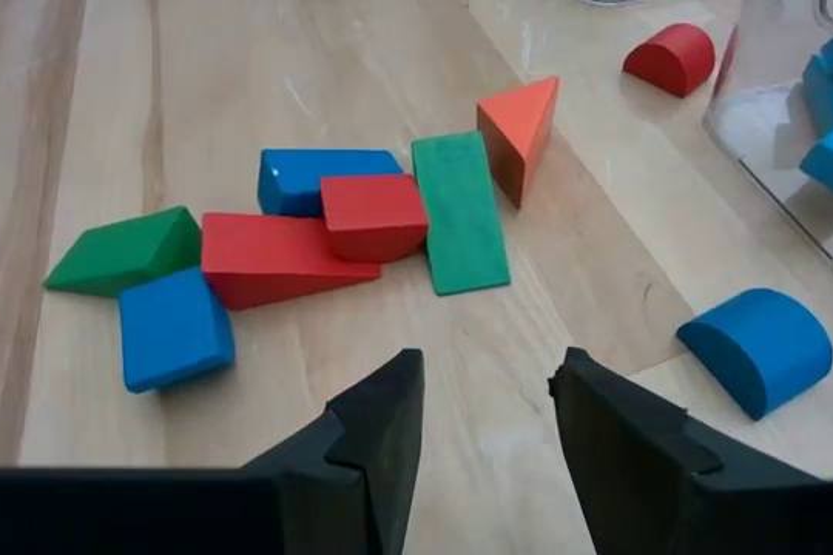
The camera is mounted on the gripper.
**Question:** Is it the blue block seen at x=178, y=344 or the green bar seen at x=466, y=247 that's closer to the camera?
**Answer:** The blue block

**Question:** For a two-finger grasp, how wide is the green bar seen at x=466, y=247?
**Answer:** Roughly 1 in

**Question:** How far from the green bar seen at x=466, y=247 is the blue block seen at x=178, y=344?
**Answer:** Roughly 4 in

